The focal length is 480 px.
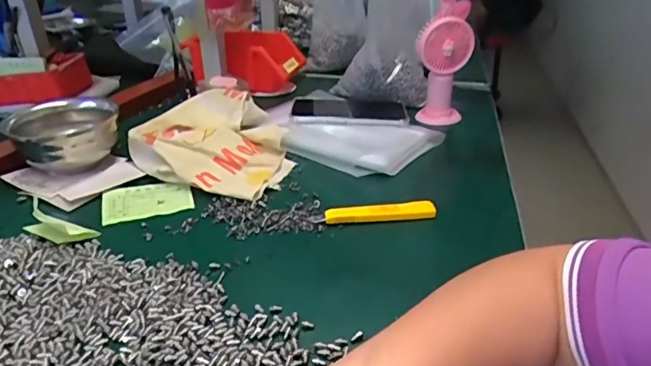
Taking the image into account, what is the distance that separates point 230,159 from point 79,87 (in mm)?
411

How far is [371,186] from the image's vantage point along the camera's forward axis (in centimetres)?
56.7

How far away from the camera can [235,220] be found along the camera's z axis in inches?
19.88

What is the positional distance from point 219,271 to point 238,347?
94 mm

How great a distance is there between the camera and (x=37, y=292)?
402 mm

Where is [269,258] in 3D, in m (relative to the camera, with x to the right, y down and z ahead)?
(-0.053, 0.072, 0.459)

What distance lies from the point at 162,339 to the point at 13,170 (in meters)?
0.365

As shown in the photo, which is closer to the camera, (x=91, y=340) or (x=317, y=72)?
(x=91, y=340)

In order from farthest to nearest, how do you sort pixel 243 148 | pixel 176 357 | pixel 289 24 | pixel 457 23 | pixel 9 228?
pixel 289 24, pixel 457 23, pixel 243 148, pixel 9 228, pixel 176 357

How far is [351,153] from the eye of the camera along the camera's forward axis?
2.047 feet

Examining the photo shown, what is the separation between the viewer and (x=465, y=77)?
928 mm

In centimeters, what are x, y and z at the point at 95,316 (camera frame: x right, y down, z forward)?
(-18.3, 10.6, 38.1)

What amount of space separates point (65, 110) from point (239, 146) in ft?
0.761

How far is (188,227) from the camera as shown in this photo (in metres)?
0.500

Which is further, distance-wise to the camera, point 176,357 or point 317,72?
point 317,72

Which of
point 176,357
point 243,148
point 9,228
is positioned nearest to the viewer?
point 176,357

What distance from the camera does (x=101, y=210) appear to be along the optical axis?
520 millimetres

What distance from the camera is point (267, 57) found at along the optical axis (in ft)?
2.645

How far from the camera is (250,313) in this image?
0.389 m

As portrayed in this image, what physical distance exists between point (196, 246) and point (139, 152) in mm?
194

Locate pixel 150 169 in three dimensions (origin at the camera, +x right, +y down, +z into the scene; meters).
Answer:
(-0.211, -0.016, 0.577)

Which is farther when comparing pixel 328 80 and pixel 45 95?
pixel 328 80

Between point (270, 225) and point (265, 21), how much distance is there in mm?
762
